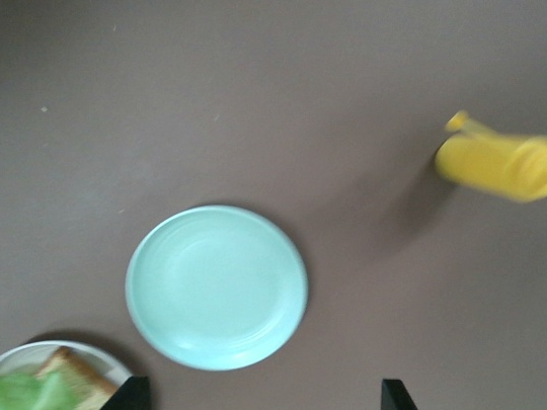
Prompt: To put the mint green plate at (216,285) where the lettuce leaf is, should it go right or left in the photo?
Response: left

Prompt: The yellow bottle: which way does the mint green plate at (216,285) have to move to get there, right or left?
Response: right

Prompt: What is the camera-frame offset (left/right, up/down, forward/back) of the bread at (85,382) relative to the yellow bottle at (518,167)?
Response: left 42.9 centimeters, down 22.7 centimeters, forward 16.7 centimeters

Prompt: Quick one: in the image, is the mint green plate at (216,285) down or up from the bread?
Response: up

Prompt: relative to the camera, is the lettuce leaf farther or closer than the yellow bottle?
Response: farther

Prompt: Is the mint green plate at (216,285) over 40 centimeters across?
Response: no

Prompt: In this wrist-camera image, is the mint green plate at (216,285) closer to the camera than the yellow bottle or farther from it?
Response: farther

